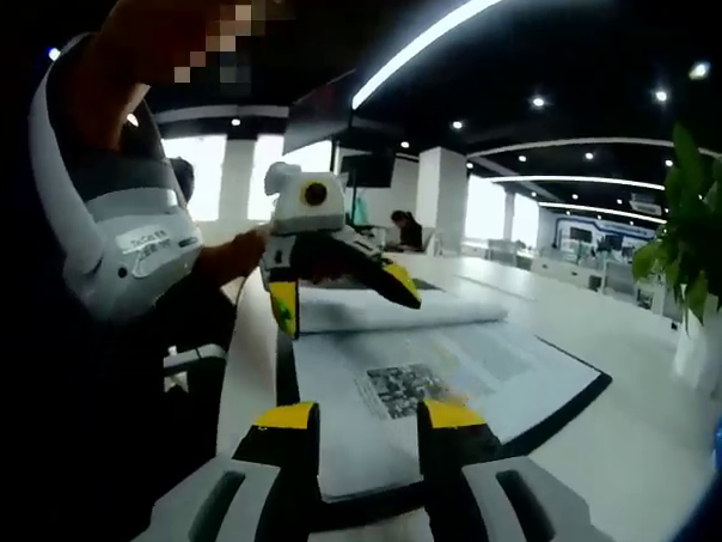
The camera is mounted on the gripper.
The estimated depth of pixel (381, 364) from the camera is 21.2 centimeters.
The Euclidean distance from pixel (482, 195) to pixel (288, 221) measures 597.6 centimeters.
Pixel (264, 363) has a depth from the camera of 19.9 centimeters.
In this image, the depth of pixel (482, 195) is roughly 521.0 centimeters.
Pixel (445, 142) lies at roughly 433.8 centimeters from the camera.
